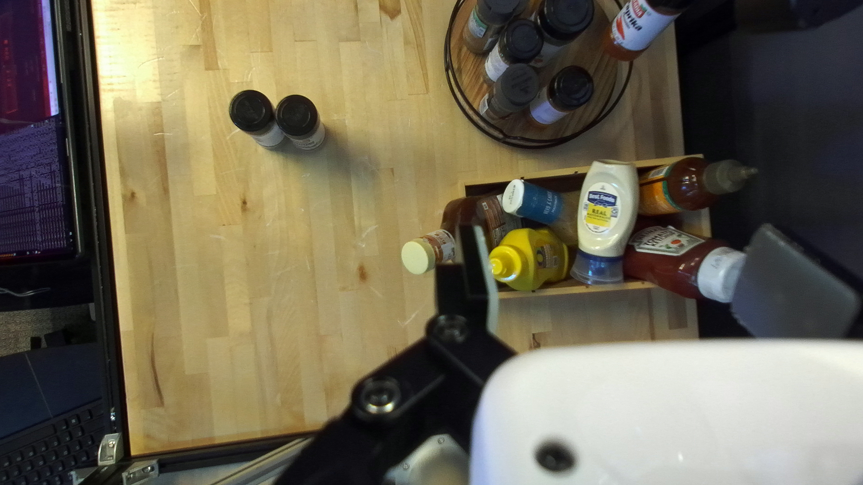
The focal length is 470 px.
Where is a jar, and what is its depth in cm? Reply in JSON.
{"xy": [567, 91], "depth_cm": 50.9}
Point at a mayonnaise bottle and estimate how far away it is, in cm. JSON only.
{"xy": [609, 187], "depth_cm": 50.9}
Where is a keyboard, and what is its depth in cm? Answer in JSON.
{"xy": [49, 450], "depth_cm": 74.6}
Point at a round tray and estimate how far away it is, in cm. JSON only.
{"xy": [517, 134], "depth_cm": 61.5}
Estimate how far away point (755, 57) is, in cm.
73.5
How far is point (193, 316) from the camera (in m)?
0.596
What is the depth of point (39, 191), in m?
0.585
